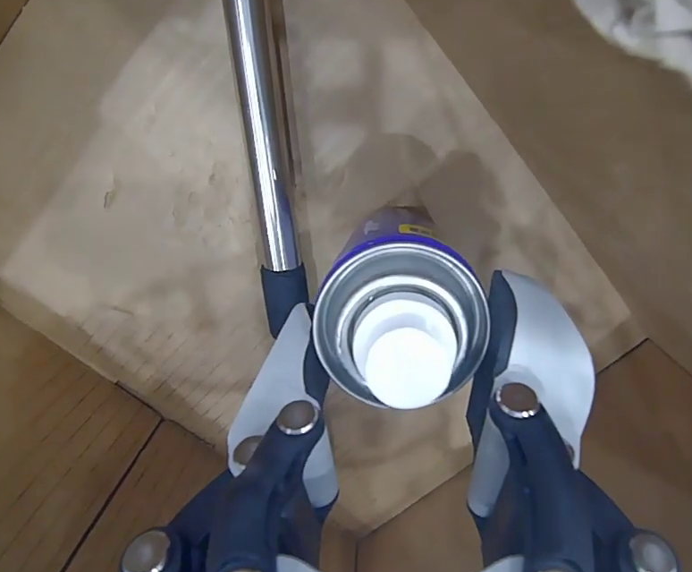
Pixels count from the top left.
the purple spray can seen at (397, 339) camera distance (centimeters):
8.6
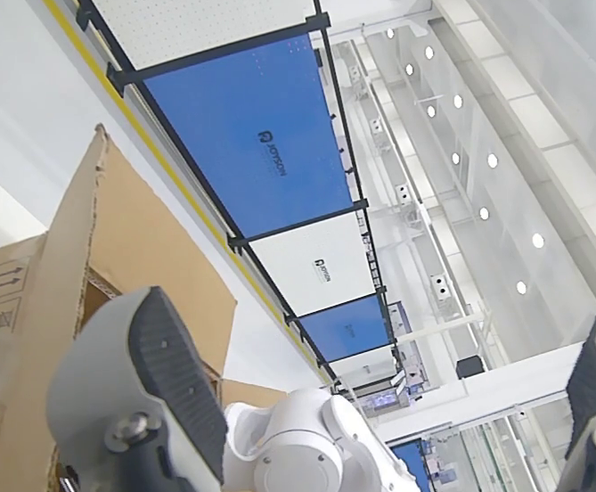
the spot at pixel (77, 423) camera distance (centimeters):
8.9
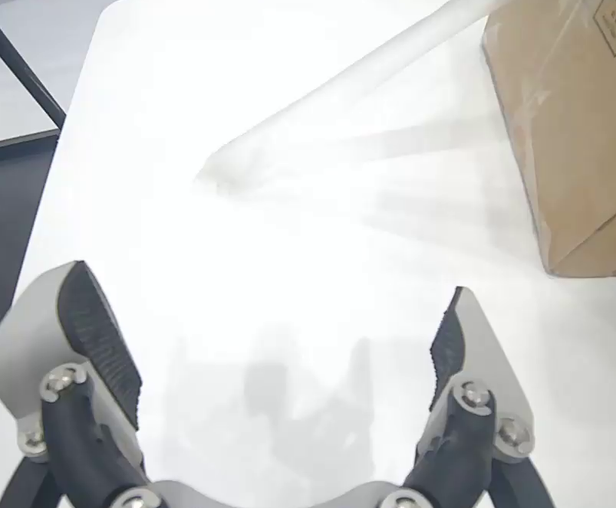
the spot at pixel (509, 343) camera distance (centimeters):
22.1
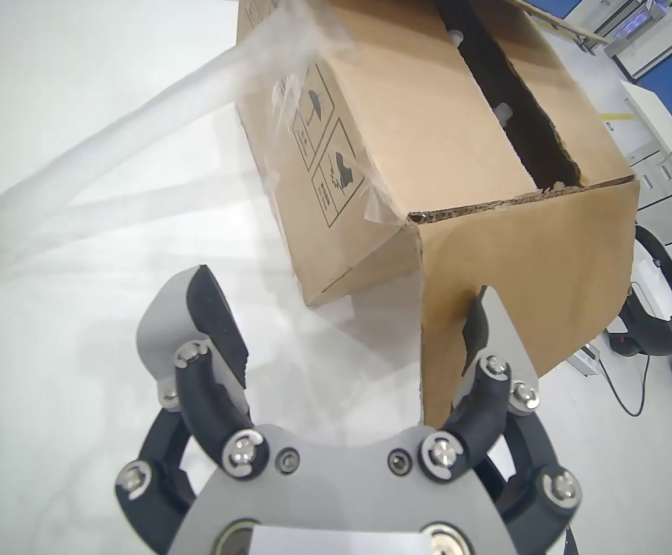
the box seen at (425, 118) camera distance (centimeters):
12.6
